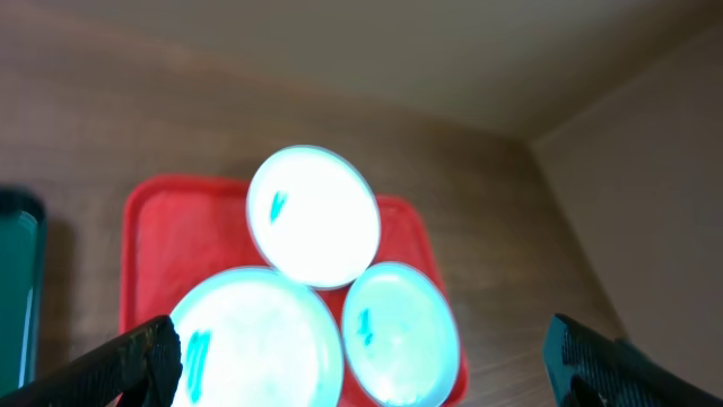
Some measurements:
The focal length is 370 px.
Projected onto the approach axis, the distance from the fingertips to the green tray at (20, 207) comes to 0.211 m.
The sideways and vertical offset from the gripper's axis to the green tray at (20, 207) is 0.296 m to the left and 0.069 m down.
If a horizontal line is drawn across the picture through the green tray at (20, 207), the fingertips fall below it.
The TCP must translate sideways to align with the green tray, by 0.296 m to the left.
